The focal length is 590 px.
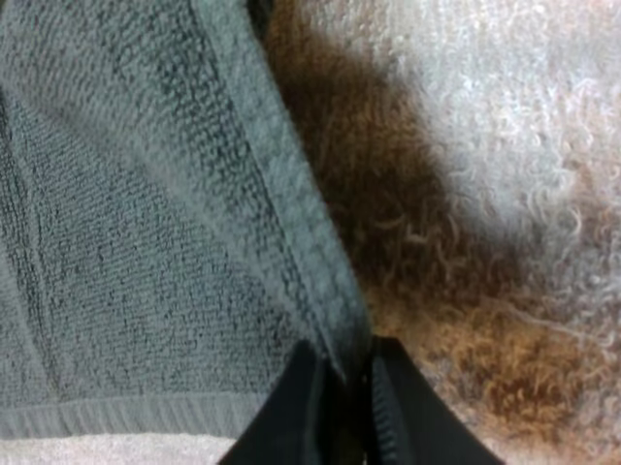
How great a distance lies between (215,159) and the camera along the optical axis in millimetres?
129

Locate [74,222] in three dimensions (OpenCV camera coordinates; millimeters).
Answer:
(-68, -5, 167)

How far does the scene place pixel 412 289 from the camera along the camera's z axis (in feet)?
0.501

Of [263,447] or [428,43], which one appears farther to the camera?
[428,43]

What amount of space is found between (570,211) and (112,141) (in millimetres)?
111

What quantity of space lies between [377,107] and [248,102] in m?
0.039

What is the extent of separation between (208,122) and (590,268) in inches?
3.57

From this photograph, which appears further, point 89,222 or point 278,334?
point 89,222

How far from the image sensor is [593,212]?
13.1cm

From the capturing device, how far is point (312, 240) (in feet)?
0.369

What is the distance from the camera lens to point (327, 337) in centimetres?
9.8

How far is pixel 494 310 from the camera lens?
0.144m

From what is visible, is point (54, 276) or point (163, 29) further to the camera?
point (54, 276)

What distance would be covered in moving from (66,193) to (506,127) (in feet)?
0.386

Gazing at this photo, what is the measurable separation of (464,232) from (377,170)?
1.06 inches

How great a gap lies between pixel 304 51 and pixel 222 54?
35 mm

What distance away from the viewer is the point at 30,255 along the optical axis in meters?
0.178

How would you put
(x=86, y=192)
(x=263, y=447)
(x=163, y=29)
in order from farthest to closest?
(x=86, y=192) > (x=163, y=29) > (x=263, y=447)

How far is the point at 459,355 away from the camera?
0.150 metres

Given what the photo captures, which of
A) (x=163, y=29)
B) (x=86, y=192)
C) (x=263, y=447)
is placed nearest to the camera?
(x=263, y=447)

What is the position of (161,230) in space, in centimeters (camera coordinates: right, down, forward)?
(-4.0, -0.3, 15.2)

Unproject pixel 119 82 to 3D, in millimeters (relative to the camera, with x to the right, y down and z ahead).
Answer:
(-47, -38, 141)

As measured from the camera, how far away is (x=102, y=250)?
0.536 feet
